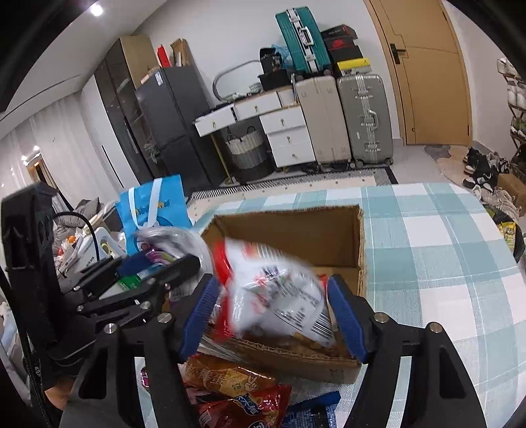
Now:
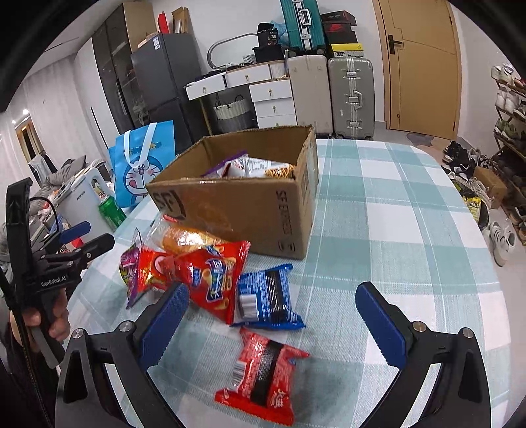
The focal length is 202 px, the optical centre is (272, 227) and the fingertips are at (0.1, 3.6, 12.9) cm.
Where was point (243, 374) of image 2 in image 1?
out of view
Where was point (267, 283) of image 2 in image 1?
[313, 426]
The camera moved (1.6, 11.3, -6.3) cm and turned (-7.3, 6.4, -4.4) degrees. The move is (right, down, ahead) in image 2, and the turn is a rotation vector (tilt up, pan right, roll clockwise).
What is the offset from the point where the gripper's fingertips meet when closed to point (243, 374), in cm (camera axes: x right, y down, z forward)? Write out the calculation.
Match in image 1: out of view, so can't triangulate
Estimated depth ≈ 13.9 cm
Right of the camera ≈ -2.5 cm
Down from the camera ≈ 12.6 cm
Offset = (right, down, depth) - fingertips = (-2.5, 12.6, 13.9) - (0.1, 3.6, 12.9) = (-2.6, 9.0, 1.0) cm
Would closing now pinch that exact spot? no
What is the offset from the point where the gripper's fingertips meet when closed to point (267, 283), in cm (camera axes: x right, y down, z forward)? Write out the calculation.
Match in image 1: (313, 426)
Lens distortion: too large to triangulate
Estimated depth ≈ 20.3 cm
Right of the camera ≈ -0.5 cm
Down from the camera ≈ 5.8 cm
Offset = (right, down, depth) - fingertips = (-0.5, 5.8, 20.3) - (0.1, 3.6, 12.9) = (-0.6, 2.2, 7.4) cm
Would closing now pinch that exact spot? no
